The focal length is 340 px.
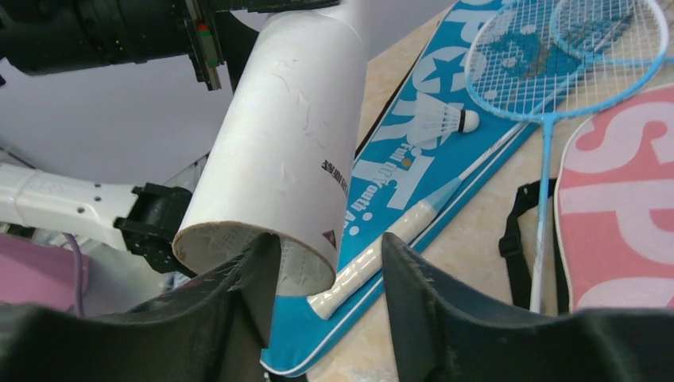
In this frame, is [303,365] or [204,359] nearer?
[204,359]

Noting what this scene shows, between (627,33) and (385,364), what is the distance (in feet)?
1.481

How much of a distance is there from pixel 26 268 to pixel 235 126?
619 millimetres

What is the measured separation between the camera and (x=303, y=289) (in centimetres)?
15.5

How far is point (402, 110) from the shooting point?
49.0cm

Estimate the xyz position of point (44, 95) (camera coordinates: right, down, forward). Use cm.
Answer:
(-47.5, -16.0, 55.2)

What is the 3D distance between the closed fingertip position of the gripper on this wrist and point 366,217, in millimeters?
263

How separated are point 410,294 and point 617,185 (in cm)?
29.6

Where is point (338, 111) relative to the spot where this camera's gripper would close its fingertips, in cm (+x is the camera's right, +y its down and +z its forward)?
(0.4, -6.0, 1.6)

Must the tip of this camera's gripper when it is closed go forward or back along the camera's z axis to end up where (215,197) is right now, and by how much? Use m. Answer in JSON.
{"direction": "back", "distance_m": 0.024}

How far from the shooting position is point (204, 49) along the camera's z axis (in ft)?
0.729

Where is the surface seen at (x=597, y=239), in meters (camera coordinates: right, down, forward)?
(0.207, 0.037, 0.271)

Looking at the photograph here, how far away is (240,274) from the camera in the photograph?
0.096 m

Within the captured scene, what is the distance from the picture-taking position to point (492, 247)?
33.3cm

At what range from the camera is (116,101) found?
0.593m

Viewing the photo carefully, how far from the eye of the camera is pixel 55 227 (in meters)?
0.375

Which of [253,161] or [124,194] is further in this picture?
[124,194]

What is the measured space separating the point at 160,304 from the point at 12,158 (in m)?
0.742

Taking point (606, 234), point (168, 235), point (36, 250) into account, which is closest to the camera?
point (606, 234)

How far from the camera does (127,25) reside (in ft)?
0.678

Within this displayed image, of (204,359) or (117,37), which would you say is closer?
(204,359)

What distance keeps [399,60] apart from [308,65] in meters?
0.465

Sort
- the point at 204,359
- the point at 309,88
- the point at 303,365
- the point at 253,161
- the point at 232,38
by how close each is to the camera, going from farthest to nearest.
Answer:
the point at 303,365 > the point at 232,38 > the point at 309,88 > the point at 253,161 > the point at 204,359

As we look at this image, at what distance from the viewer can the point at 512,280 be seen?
0.304 metres

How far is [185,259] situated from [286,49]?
0.386ft

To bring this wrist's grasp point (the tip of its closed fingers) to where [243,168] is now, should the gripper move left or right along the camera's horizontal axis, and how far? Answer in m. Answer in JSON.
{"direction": "left", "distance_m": 0.032}

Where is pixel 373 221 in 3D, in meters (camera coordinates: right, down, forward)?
(0.043, 0.033, 0.401)
